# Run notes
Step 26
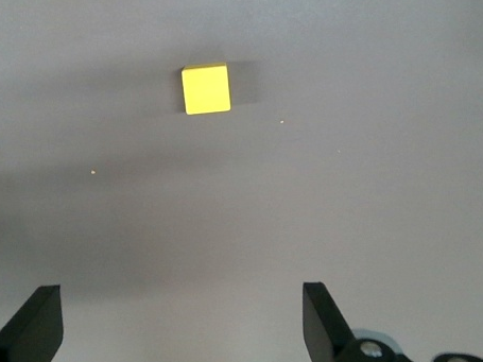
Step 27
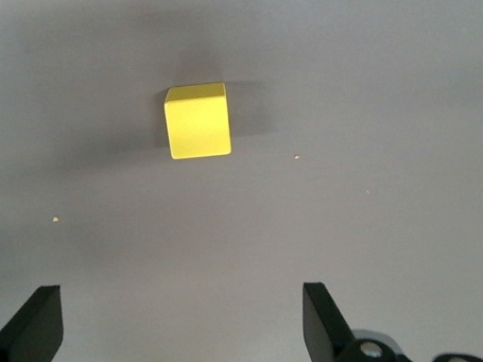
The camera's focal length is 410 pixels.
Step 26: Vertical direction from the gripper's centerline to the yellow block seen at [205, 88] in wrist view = up
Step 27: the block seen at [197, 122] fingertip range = 180 mm
